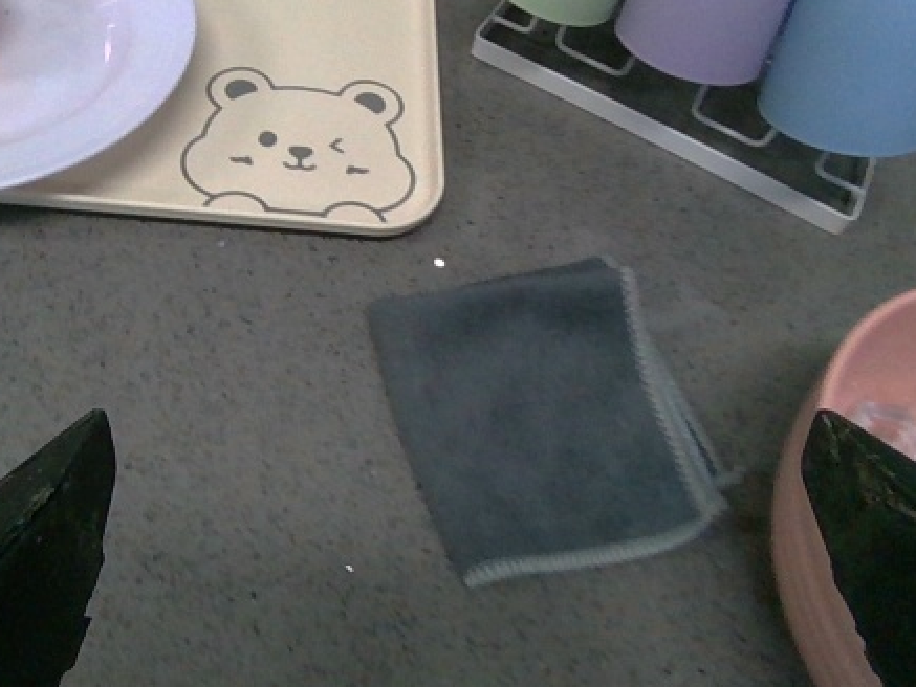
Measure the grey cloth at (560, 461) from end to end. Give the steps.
True span ≈ 12.3 cm
Edges: (514, 277), (586, 565)
Apparent span = √((586 − 514)² + (565 − 277)²) = 297 px
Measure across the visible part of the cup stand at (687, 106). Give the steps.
True span ≈ 23.2 cm
Edges: (493, 11), (865, 194)
Apparent span = √((865 − 493)² + (194 − 11)²) = 415 px
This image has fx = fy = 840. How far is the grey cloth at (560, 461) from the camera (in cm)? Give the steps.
Distance = focal length × true span ÷ apparent span = 840 × 12.3 ÷ 297 = 34.8 cm
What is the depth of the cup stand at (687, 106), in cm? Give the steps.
Distance = focal length × true span ÷ apparent span = 840 × 23.2 ÷ 415 = 47.0 cm
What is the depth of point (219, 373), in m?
0.34
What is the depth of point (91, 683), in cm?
27.3
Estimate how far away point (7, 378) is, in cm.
33.0
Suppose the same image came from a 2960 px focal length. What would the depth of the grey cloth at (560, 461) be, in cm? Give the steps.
Distance = focal length × true span ÷ apparent span = 2960 × 12.3 ÷ 297 = 122.6 cm
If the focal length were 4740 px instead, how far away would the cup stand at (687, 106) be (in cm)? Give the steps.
Distance = focal length × true span ÷ apparent span = 4740 × 23.2 ÷ 415 = 265.0 cm
